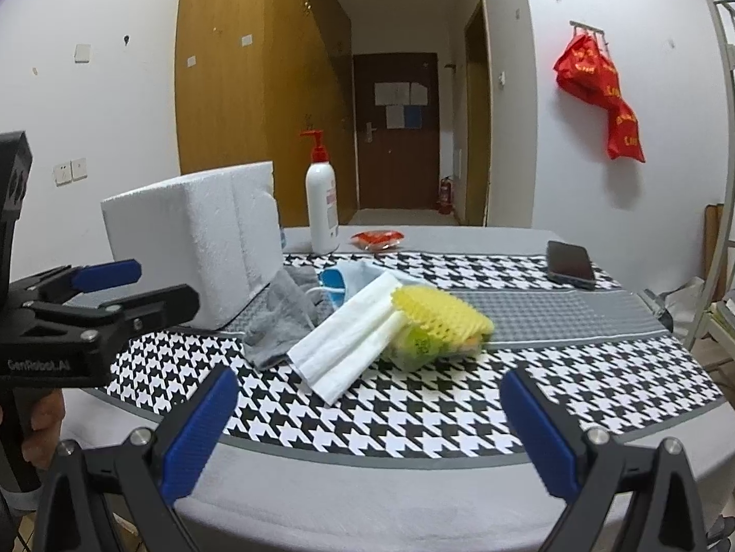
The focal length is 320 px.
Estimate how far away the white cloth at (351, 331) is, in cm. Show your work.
True size ≈ 5.0 cm
Edge pixels: (336, 312), (375, 359)
Size in the image = √((375 − 336)² + (359 − 312)²) = 61 px
Depth = focal length × true size / size in the image = 320 × 5.0 / 61 = 26.2 cm
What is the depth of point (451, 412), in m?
0.211
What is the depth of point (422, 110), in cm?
346.4
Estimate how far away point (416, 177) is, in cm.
384.0
